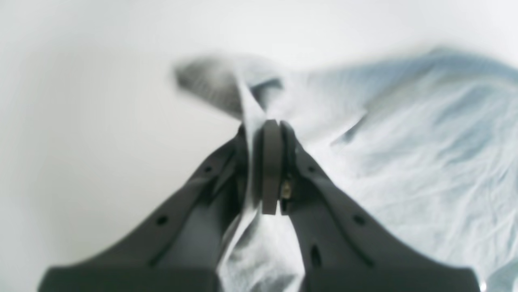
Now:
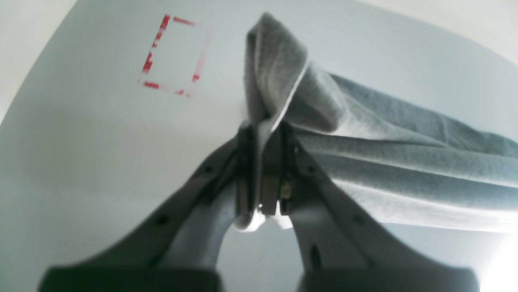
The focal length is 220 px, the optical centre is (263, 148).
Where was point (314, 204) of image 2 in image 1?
on the gripper
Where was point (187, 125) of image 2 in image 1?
[133, 85]
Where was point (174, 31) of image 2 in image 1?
out of view
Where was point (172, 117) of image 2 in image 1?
[110, 73]
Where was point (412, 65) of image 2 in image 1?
out of view
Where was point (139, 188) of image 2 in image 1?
[69, 184]
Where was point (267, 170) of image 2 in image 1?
moved
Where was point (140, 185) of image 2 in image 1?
[69, 180]
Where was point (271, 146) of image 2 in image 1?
moved
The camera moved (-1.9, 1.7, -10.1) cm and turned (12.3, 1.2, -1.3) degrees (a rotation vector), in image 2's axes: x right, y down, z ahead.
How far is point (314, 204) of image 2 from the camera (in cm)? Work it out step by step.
Match in image 1: it moves with the camera, so can't triangulate
Depth ≈ 7.7 cm
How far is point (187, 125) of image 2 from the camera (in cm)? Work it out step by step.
Match in image 1: (133, 85)
Lens distortion: small
With the camera's turn undone = (133, 85) rotated by (-12.3, -1.2, 1.3) degrees = (133, 131)
Disparity in x = 133 - 187 = -54 px
Pixels from centre = 133 - 263 = -130 px
Depth = (focal length · move right - pixels from centre · move ahead) / disparity = (220 · (-1.9) - (-130) · (-10.1)) / (-54) = (-418 - 1313) / (-54) = -1731 / (-54) = 32.1 cm
